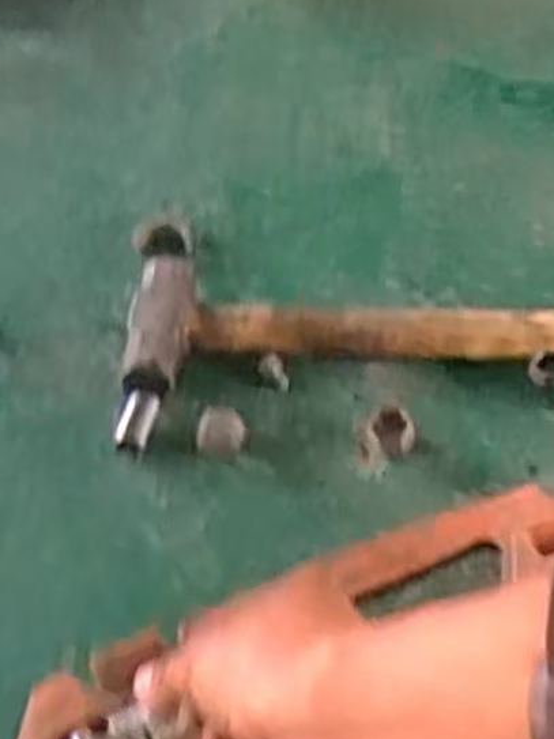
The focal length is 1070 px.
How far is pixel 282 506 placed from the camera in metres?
0.62

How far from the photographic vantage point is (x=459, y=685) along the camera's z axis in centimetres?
34.4

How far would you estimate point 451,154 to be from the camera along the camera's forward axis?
84.0cm

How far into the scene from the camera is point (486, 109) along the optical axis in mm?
881

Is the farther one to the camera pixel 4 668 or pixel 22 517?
pixel 22 517

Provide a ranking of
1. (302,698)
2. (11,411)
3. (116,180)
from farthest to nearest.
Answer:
(116,180), (11,411), (302,698)

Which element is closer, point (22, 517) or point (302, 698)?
point (302, 698)

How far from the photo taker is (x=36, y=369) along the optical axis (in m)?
0.71

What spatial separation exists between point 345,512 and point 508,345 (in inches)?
6.03

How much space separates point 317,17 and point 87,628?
65.0 cm

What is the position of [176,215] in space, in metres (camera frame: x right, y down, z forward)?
(-0.075, -0.115, 0.804)

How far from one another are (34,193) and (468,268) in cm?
34.6

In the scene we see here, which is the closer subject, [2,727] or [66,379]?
[2,727]

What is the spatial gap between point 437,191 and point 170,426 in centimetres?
30.2

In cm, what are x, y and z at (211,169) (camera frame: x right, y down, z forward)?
(-5.2, -15.9, 85.2)

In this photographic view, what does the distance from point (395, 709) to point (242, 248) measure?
1.549 ft

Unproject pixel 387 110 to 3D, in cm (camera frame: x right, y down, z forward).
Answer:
(9.2, -21.6, 89.4)

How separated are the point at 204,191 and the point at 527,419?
1.061 feet

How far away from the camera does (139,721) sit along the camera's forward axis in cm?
47.6

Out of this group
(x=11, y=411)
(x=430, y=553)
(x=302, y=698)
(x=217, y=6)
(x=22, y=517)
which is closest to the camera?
(x=302, y=698)

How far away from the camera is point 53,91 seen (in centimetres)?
94.5

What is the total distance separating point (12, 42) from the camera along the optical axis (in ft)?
3.20

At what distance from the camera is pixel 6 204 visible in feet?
2.77
